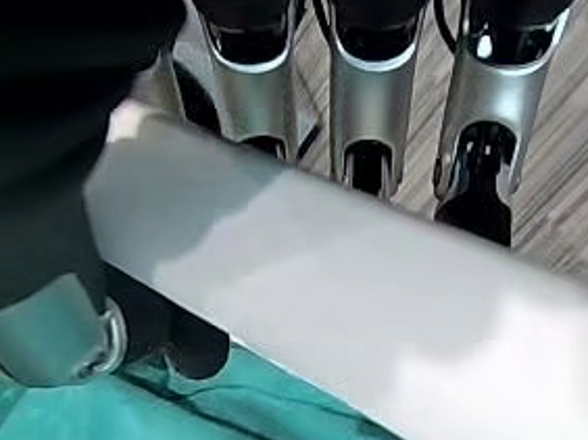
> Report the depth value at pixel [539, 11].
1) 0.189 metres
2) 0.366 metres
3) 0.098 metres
3
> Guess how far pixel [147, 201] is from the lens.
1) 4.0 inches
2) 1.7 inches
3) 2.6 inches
1
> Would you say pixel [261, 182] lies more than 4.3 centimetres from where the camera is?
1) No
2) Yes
2
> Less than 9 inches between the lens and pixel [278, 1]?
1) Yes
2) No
1
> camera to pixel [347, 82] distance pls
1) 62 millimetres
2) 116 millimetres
2
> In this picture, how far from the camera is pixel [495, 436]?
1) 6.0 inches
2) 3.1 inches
2
